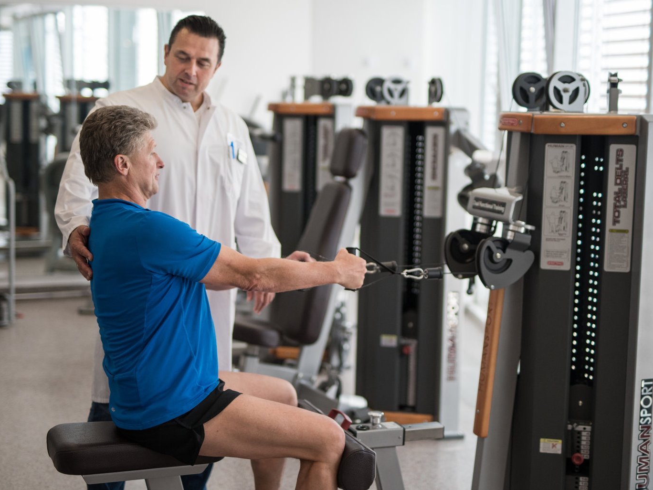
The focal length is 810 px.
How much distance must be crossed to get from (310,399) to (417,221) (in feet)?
3.19

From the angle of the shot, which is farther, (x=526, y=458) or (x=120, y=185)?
(x=526, y=458)

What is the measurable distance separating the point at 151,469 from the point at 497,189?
1248 millimetres

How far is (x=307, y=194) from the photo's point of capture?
471 cm

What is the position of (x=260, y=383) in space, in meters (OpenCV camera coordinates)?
(-0.20, 0.42, 2.46)

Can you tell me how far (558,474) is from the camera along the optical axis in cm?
249

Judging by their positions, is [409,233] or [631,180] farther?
[409,233]

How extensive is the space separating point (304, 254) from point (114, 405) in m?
0.69

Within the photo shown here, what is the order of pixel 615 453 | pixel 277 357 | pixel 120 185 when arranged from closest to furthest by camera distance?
pixel 120 185 → pixel 615 453 → pixel 277 357

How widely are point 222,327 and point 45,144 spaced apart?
526 centimetres

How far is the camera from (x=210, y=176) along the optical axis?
8.93 feet

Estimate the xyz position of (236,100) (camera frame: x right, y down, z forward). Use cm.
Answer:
(-85, -136, 758)

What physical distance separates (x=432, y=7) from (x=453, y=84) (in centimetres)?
151

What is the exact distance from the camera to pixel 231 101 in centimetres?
758

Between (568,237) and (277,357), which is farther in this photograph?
(277,357)

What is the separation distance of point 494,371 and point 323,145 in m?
2.34

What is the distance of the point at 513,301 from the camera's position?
8.17 ft

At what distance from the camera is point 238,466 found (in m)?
3.37

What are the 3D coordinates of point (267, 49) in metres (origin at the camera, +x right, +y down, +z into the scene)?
(-0.56, -1.86, 7.66)

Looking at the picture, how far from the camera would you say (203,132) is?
8.84 ft

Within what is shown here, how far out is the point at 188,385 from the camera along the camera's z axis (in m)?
2.04

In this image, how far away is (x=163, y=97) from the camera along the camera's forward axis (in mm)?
2686

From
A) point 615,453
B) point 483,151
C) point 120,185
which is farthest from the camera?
point 483,151
